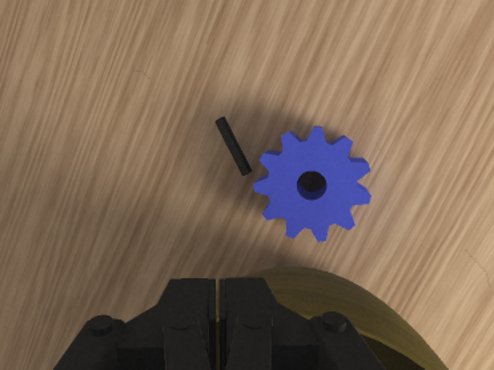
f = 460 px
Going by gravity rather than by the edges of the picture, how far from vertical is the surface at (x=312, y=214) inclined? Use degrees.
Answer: 90
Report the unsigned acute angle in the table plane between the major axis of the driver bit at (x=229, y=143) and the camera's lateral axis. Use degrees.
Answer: 63
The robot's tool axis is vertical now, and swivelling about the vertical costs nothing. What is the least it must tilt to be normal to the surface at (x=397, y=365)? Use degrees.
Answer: 0
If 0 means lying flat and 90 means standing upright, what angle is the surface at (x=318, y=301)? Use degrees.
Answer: 87
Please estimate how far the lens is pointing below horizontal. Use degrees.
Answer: 78
